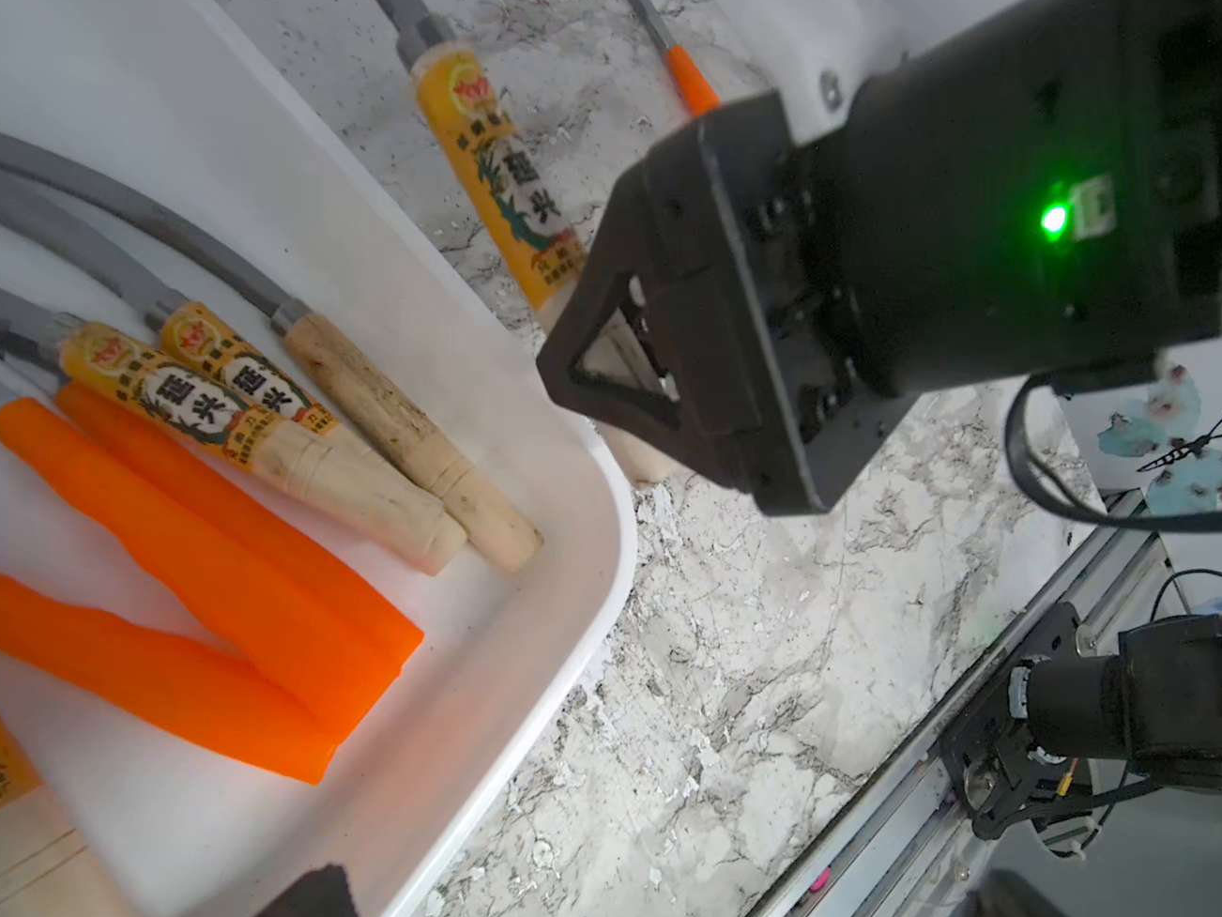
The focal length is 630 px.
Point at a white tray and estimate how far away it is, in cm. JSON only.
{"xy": [98, 61], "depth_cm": 25.0}
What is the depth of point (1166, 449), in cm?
61.3
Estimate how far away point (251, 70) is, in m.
0.206
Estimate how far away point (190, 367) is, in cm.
23.5
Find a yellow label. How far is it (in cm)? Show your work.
Location: (473, 127)
Edges: (468, 195), (531, 159)
Apparent span = √((531 - 468)² + (195 - 159)²) = 73 px
True span ≈ 2.0 cm
Depth = focal length × true span / apparent span = 630 × 2.0 / 73 = 17.3 cm
